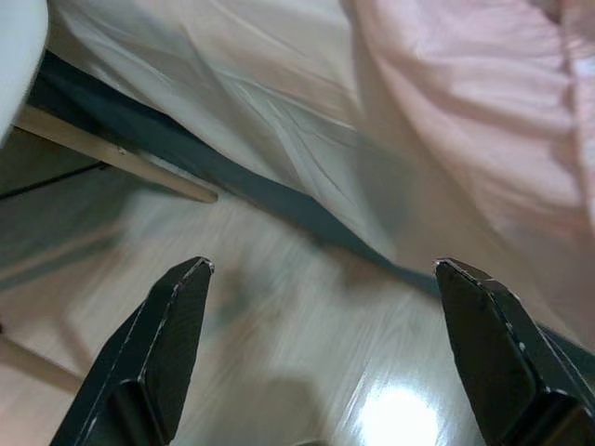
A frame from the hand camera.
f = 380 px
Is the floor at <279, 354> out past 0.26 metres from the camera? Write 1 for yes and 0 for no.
1
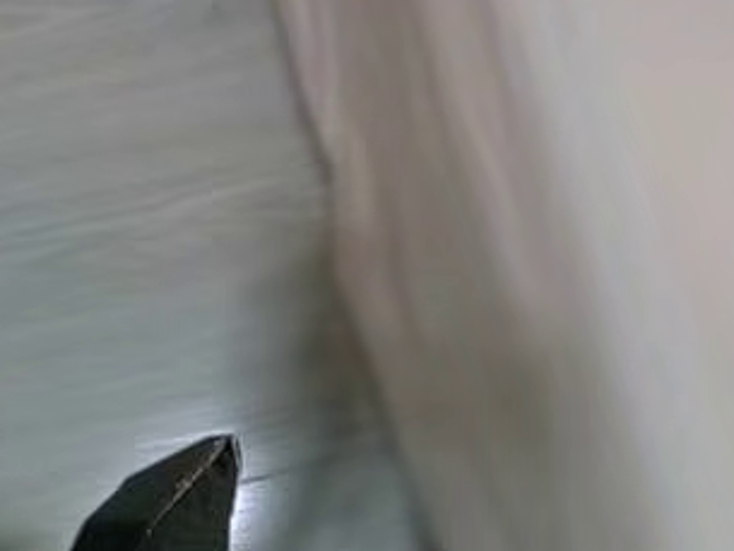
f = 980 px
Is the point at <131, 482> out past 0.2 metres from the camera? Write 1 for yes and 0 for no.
0
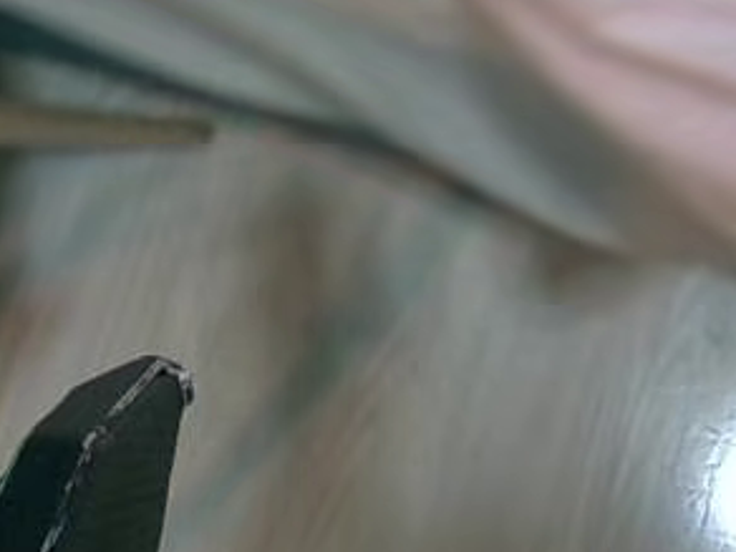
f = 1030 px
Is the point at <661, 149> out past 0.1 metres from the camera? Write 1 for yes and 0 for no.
1
